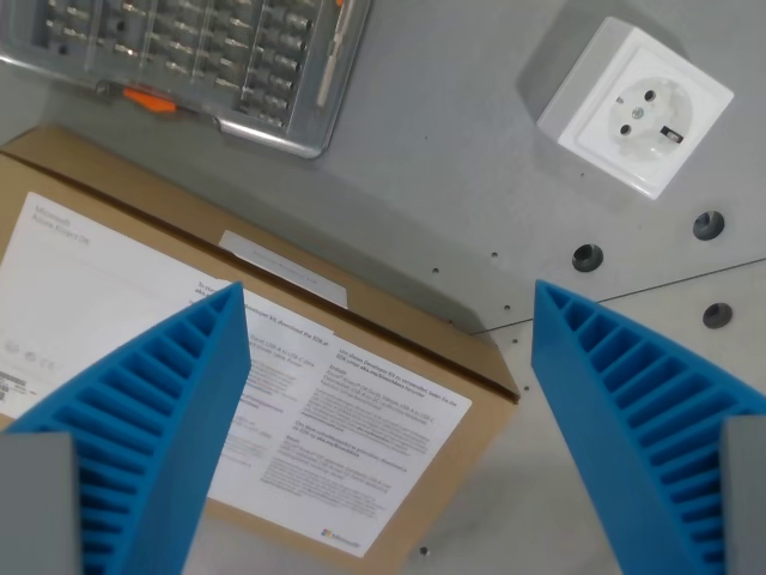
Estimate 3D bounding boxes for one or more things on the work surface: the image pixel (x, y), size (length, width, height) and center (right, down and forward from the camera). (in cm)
- white power socket: [636, 109], [6.4, 6.1, 4.9], [12.4, -9.2, 37.1] cm

